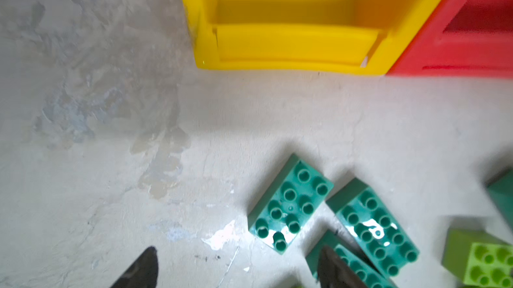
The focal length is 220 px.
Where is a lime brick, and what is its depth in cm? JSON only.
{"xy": [480, 258], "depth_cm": 15.8}
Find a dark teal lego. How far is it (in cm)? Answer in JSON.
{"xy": [298, 190], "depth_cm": 15.8}
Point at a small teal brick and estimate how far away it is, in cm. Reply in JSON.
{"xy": [381, 286], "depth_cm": 16.1}
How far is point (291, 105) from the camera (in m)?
0.17
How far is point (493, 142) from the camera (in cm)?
17.1
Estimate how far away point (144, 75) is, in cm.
17.0
